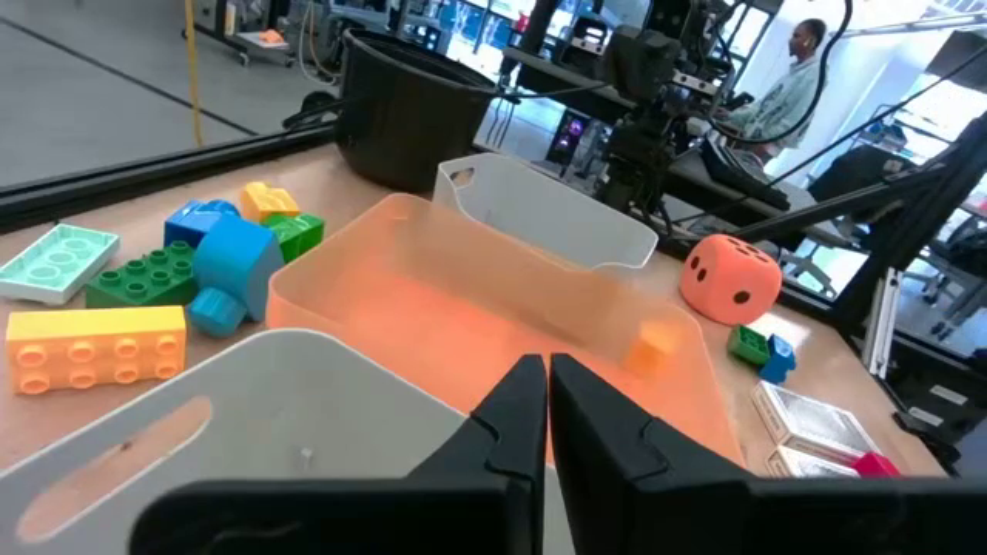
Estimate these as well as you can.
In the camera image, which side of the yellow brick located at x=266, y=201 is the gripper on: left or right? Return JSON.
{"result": "right"}
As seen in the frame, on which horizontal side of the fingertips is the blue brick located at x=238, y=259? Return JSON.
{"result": "left"}
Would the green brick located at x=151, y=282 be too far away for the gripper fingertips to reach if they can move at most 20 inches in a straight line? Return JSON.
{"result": false}
